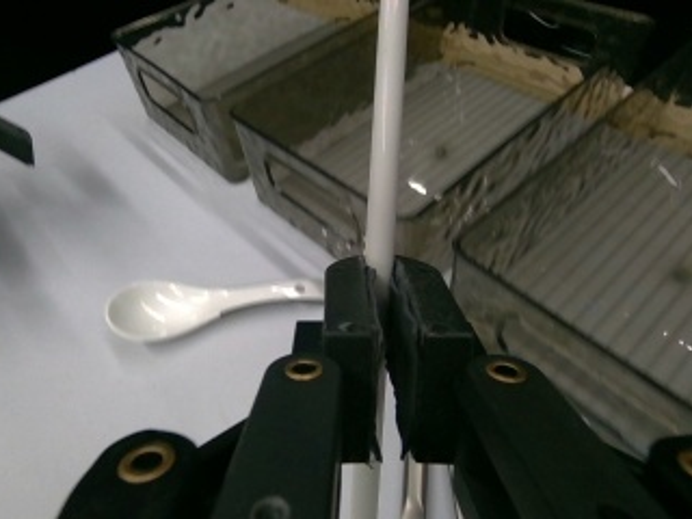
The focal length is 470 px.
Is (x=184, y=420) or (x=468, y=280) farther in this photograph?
(x=184, y=420)

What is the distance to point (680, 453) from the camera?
0.183 ft

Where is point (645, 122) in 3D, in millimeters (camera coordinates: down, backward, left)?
(-98, -340, -213)

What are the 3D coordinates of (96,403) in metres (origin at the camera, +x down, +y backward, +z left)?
(0.082, -0.262, 0.142)

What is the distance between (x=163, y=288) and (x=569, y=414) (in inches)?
10.74

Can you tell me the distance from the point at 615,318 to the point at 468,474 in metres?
0.239

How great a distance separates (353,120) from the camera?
0.394 m

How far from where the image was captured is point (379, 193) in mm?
100

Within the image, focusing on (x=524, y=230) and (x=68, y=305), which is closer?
(x=524, y=230)

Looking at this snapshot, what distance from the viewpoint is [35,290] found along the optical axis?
1.047 feet

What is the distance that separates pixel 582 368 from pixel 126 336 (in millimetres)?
235

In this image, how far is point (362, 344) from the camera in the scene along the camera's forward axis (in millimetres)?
72

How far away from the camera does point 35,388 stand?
0.271 metres

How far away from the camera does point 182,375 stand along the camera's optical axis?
268 mm

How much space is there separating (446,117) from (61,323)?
33.0 cm

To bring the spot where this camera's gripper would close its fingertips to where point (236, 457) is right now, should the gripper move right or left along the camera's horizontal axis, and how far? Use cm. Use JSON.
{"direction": "left", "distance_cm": 1.7}

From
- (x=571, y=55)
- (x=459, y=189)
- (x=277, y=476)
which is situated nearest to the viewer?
(x=277, y=476)

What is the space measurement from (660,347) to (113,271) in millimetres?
340

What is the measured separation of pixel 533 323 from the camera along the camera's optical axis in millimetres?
197

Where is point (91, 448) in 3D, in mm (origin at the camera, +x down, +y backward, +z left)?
(101, -245, 136)

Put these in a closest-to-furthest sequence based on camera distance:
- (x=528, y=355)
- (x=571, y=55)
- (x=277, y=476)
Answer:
(x=277, y=476) → (x=528, y=355) → (x=571, y=55)

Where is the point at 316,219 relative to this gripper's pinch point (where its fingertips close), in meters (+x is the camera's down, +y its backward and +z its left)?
(-0.032, -0.182, 0.023)

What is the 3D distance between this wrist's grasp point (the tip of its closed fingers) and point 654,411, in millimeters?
131

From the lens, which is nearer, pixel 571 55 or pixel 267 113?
pixel 267 113

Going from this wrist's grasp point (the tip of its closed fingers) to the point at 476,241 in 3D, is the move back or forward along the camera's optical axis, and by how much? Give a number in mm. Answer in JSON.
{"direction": "forward", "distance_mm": 117}

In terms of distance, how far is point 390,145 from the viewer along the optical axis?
10.2 centimetres

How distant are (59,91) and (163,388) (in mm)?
393
